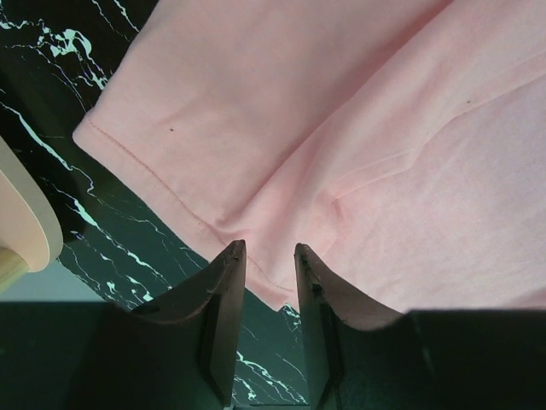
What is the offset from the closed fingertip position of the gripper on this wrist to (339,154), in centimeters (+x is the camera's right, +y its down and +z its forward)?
(3.4, -4.6, 1.5)

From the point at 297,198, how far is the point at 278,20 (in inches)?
3.64

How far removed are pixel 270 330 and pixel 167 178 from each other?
0.164 metres

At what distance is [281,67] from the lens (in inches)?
6.02

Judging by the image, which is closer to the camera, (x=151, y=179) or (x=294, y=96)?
(x=294, y=96)

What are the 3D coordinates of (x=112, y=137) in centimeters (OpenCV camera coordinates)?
(-9.7, -4.2, 19.7)

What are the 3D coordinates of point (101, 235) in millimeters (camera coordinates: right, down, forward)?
(-152, 24, 292)

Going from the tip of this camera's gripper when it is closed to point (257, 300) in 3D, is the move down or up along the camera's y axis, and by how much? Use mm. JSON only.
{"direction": "down", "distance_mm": 56}

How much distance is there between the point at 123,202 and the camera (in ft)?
0.831

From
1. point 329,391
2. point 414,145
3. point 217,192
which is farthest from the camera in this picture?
point 217,192

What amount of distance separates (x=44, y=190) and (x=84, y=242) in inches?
2.30

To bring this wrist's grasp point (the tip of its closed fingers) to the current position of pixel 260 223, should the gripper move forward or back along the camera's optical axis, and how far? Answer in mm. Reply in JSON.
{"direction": "forward", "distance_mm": 64}

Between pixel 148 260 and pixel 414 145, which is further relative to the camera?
pixel 148 260

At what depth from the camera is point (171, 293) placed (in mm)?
87

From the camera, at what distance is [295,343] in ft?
0.966

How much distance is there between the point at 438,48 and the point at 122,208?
23.4cm

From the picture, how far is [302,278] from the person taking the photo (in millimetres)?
112

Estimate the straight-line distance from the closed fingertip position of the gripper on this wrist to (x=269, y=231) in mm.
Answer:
66

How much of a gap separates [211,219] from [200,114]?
0.073 m

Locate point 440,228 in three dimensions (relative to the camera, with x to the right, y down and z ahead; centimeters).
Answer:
(8.8, 1.1, 17.4)

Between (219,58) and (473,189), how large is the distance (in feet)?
0.447

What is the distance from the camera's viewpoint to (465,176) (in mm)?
153

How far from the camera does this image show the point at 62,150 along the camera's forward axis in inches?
9.49

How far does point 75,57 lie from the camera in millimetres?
188

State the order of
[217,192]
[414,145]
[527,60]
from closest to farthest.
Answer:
[527,60] < [414,145] < [217,192]

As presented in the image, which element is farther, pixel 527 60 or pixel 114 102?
pixel 114 102

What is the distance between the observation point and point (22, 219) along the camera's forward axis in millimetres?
263
